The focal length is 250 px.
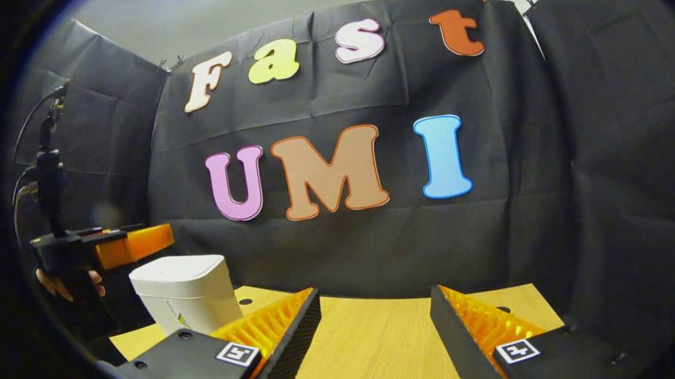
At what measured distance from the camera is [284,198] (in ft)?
2.81

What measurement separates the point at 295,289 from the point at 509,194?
812 mm

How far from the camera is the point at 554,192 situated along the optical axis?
577 mm

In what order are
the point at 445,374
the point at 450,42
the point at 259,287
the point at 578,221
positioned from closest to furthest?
the point at 445,374 < the point at 578,221 < the point at 450,42 < the point at 259,287

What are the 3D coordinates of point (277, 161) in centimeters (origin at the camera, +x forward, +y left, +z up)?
(86.2, 20.7, 11.2)

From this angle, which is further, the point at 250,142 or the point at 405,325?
the point at 250,142

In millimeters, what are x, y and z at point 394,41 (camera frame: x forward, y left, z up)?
(746, -183, 609)

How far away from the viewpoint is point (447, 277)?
68.6 cm

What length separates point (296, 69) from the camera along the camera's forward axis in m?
0.87

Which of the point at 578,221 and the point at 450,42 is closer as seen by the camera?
the point at 578,221

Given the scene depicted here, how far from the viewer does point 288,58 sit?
87.9 cm

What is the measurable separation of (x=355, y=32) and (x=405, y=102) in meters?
0.41

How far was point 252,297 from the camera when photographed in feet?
2.73

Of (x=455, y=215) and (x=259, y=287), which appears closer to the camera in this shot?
(x=455, y=215)

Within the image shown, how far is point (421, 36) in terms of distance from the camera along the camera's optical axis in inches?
28.14

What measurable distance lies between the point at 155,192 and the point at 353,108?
1.06m

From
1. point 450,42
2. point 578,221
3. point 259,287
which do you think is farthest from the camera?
point 259,287

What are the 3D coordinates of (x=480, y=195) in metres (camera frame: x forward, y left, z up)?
(0.658, -0.418, -0.017)

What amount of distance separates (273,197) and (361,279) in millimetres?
435

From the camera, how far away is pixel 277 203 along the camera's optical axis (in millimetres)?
865

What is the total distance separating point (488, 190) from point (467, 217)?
0.11 meters

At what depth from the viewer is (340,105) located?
2.609 feet

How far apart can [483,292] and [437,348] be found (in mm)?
299
